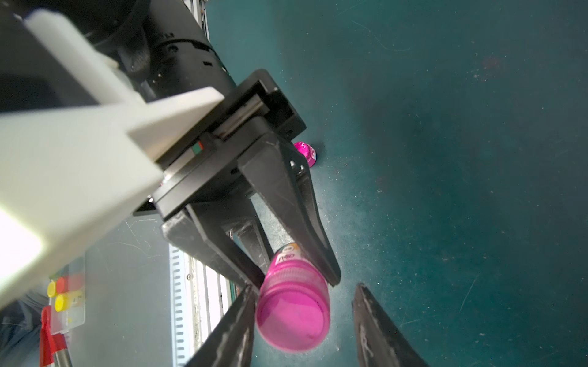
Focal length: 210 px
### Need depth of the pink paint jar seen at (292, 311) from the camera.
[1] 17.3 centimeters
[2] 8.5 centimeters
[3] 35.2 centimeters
[2]

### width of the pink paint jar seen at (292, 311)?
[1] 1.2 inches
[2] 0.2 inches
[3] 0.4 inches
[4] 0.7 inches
[1]

